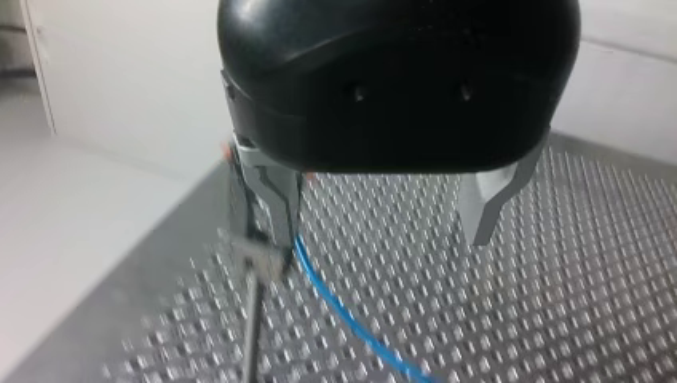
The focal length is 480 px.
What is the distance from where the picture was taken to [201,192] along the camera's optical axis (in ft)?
1.46

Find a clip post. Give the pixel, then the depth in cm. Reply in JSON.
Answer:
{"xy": [254, 268], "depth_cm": 22.9}

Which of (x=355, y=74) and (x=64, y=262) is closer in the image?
(x=355, y=74)

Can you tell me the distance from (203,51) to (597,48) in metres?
0.92

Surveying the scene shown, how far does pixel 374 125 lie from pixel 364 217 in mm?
370

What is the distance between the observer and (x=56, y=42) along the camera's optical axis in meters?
1.40

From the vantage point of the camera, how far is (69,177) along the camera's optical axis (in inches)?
58.77

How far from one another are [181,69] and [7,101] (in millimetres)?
905

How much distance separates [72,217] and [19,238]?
0.14 meters

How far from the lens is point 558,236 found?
0.48 meters

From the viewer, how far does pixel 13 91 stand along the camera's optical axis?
1.82 m

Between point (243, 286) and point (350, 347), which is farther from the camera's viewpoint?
point (243, 286)

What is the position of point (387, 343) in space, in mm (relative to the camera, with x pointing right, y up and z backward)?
(31, -98, -345)

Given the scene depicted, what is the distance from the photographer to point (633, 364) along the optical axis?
0.37m

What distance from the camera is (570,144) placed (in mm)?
655

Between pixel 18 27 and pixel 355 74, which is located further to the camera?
pixel 18 27

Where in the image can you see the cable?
(344, 315)

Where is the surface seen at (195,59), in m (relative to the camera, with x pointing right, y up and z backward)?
(-0.392, 0.388, -1.286)

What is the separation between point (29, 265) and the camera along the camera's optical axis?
121.7 cm
